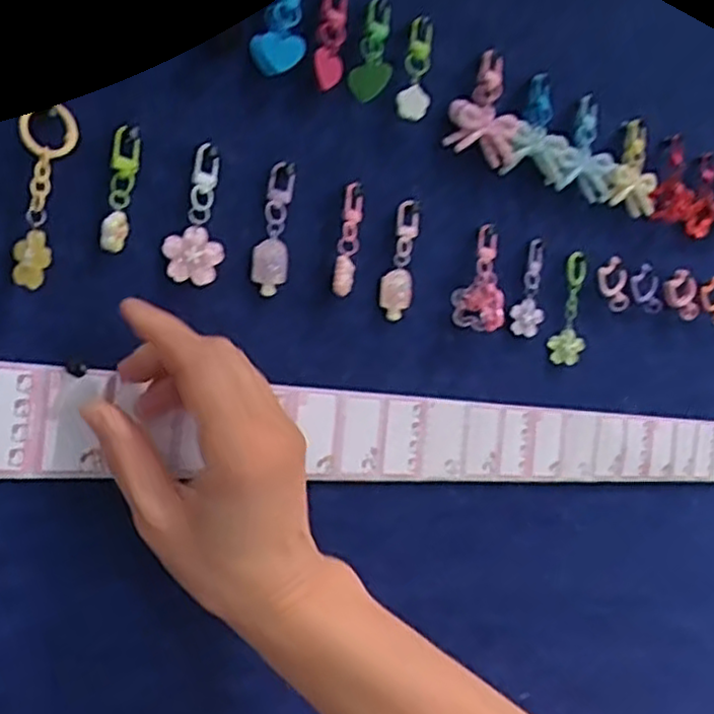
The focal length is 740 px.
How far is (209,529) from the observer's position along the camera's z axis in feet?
1.008

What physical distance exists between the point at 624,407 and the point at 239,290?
12.78 inches

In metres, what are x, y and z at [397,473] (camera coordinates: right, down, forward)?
(0.024, 0.071, 0.449)

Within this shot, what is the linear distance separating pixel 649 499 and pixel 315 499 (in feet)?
1.017

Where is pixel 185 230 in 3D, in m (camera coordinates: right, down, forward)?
(-0.085, -0.062, 0.363)

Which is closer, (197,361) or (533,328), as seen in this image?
(197,361)

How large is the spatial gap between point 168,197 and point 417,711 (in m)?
0.259

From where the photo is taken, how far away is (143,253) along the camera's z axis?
35.5 centimetres

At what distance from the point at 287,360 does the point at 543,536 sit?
24.8 centimetres

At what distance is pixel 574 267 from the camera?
20.26 inches

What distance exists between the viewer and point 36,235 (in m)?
0.316

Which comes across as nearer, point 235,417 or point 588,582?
point 235,417

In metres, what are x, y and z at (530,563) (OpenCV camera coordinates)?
(0.125, 0.148, 0.530)

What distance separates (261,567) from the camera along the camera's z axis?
1.016 feet

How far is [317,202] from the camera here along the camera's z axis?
409 millimetres

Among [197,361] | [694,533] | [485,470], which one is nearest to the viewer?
[197,361]

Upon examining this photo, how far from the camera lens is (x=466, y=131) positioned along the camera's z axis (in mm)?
445

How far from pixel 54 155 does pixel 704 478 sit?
1.854 feet

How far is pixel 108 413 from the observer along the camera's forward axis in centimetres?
31.9

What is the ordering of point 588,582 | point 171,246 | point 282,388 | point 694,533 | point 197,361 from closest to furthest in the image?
point 197,361
point 171,246
point 282,388
point 588,582
point 694,533

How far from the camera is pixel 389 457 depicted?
44.8cm

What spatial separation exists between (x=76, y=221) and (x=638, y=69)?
1.356 ft

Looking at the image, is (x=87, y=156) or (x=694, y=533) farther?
(x=694, y=533)
